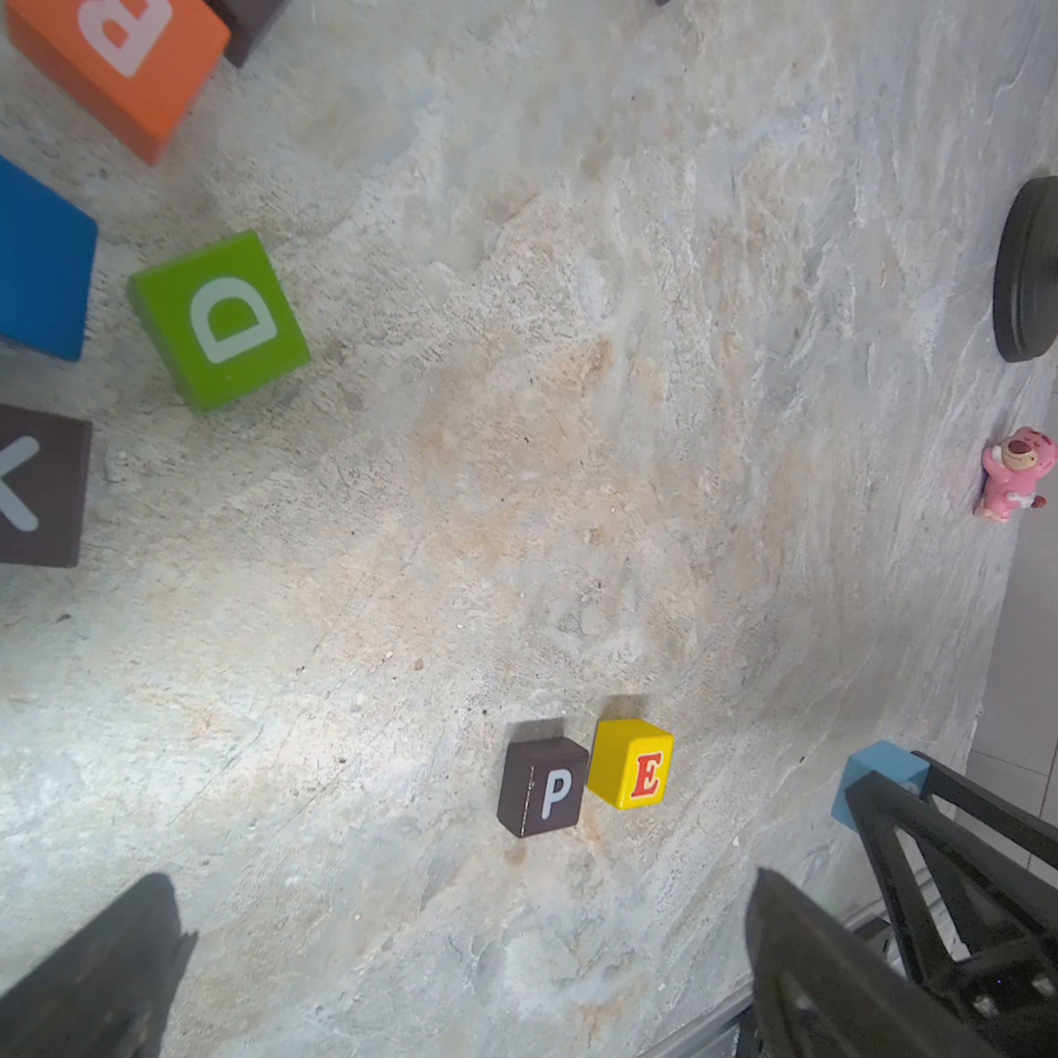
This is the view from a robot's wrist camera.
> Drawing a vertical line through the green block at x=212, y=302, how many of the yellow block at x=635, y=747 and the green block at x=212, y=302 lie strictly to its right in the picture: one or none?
One.
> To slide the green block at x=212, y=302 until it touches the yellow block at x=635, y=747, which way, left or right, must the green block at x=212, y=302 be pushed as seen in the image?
Right.
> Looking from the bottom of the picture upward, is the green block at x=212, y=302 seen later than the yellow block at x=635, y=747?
Yes.
